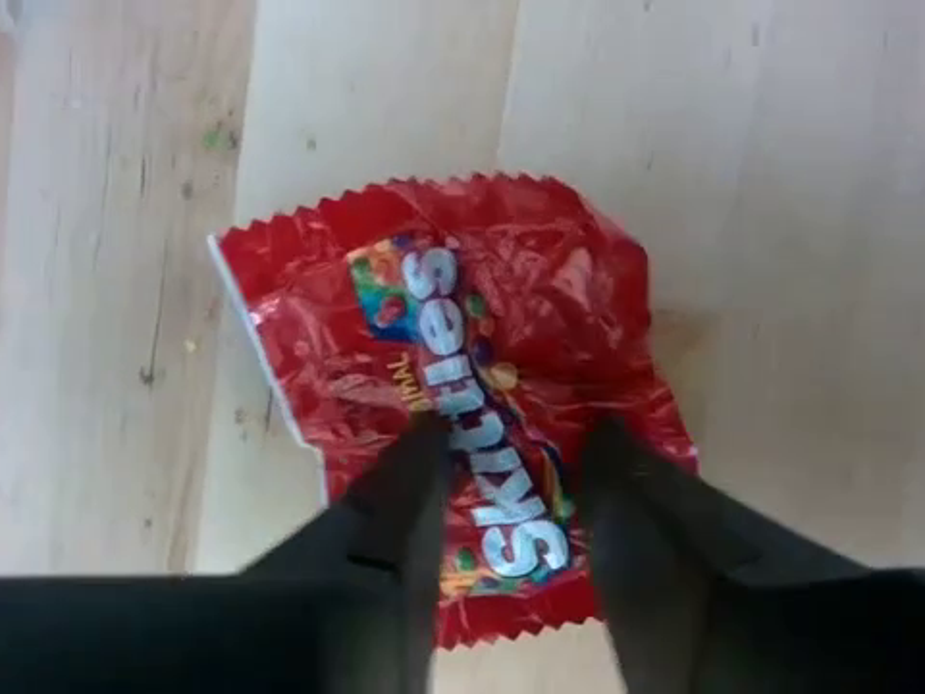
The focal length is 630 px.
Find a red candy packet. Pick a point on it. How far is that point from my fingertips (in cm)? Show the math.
Where the fingertips would meet: pixel (528, 451), depth ≈ 10.9 cm
Red candy packet: pixel (442, 297), depth ≈ 8.1 cm
Forward = object depth − fingertip depth = 8.1 − 10.9 = -2.8 cm
Right of the fingertips ≈ -1.4 cm
Down from the fingertips ≈ -2.4 cm
Distance = √(forward² + right² + down²) = √((-2.8)² + (-1.4)² + (-2.4)²) = 3.9 cm
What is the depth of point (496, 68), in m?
0.079
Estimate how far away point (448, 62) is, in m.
0.079
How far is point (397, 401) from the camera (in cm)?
8.4
